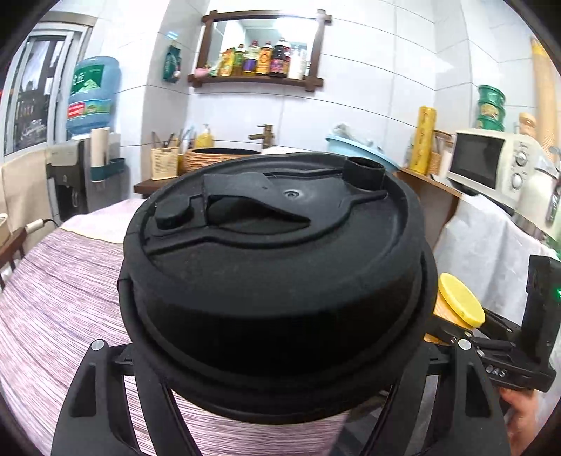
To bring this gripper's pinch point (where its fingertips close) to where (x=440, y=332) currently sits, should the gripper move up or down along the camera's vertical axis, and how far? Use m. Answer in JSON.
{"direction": "down", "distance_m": 0.038}

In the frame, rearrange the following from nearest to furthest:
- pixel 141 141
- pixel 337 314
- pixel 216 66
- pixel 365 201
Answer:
1. pixel 337 314
2. pixel 365 201
3. pixel 141 141
4. pixel 216 66

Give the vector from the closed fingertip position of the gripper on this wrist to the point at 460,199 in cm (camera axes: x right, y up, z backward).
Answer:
(57.8, 15.1, -38.1)

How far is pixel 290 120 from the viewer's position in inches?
40.78

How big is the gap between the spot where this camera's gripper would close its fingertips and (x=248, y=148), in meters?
1.134

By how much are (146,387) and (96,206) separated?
104.6cm

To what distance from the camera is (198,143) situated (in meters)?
1.058

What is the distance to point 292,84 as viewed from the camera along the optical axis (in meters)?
0.921

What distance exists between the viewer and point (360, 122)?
3.261 feet

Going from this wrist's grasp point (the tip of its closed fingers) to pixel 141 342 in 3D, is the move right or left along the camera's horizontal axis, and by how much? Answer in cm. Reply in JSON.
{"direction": "left", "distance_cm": 4.1}

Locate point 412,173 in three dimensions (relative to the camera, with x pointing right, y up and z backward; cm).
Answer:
(62.6, 29.8, -86.6)

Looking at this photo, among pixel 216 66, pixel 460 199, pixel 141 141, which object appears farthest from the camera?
pixel 216 66

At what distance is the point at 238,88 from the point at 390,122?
2.826 ft

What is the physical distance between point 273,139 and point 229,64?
19.92 inches

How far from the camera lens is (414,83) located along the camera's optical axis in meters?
0.827

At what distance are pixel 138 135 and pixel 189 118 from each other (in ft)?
1.334

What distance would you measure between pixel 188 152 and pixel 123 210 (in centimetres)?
41.5

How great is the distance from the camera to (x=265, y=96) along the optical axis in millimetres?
987

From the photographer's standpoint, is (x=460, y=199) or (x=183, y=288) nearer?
(x=183, y=288)

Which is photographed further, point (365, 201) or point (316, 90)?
point (316, 90)

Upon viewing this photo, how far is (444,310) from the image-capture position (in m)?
0.129

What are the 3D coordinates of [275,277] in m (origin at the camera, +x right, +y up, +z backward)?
(-0.001, -0.010, -0.049)

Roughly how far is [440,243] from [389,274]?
717 millimetres

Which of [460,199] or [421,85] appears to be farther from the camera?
[421,85]

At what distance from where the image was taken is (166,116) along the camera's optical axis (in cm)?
87.6

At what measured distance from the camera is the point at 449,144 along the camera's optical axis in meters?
0.681

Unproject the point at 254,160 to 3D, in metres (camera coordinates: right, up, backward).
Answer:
(-0.013, 0.037, -0.101)
